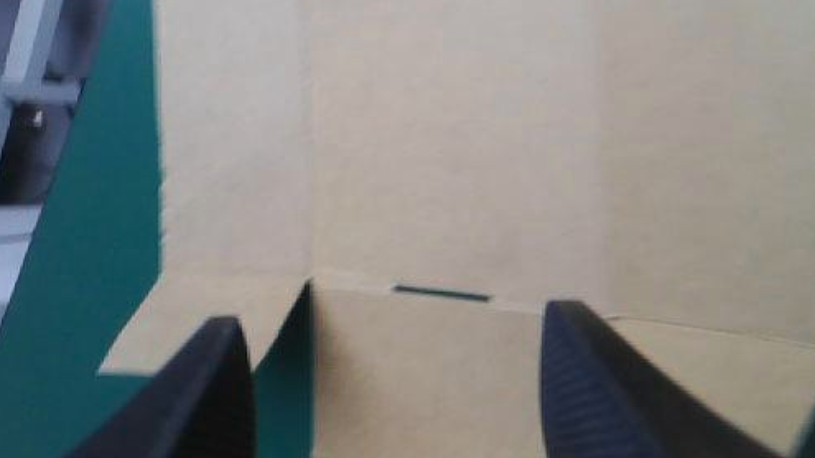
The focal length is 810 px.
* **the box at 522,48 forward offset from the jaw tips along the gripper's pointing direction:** 0.276 m
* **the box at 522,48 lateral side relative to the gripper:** right
